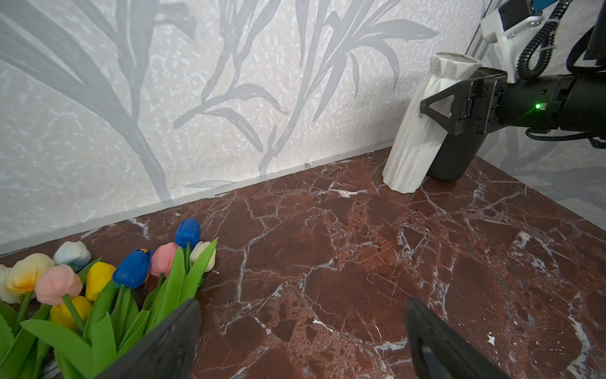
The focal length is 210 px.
Which sits closer to the camera, the point at x=320, y=30 or the dark pot at pixel x=454, y=159, in this frame? Answer in a sentence.
Of the point at x=320, y=30 and the dark pot at pixel x=454, y=159, the lower depth value goes to the point at x=320, y=30.
Which sits closer to the camera, the point at x=540, y=184 or the point at x=155, y=59, in this frame? Answer in a sentence.
Of the point at x=540, y=184 and the point at x=155, y=59, the lower depth value goes to the point at x=155, y=59.
Which sits closer to the camera, the point at x=395, y=229 or the point at x=264, y=331, in this frame? Answer in a sentence.
Of the point at x=395, y=229 and the point at x=264, y=331, the lower depth value goes to the point at x=264, y=331.
Could you estimate how far the point at x=338, y=199 is from the camera? Tell me briefly.
The depth at the point at x=338, y=199 is 0.444 m.
distance from camera to the point at x=386, y=214? Answer in a sentence.
The distance from the camera to the point at x=386, y=214 is 0.422 m.
how far the point at x=540, y=184 from the dark pot at pixel x=454, y=159
Answer in a sentence.
The 3D distance between the point at x=540, y=184 and the dark pot at pixel x=454, y=159 comes to 0.285 m.
Work out how far the point at x=386, y=214 is from the point at x=264, y=331. Answer in a sentence.
Taking depth into account, the point at x=386, y=214 and the point at x=264, y=331 are 0.291 m apart.
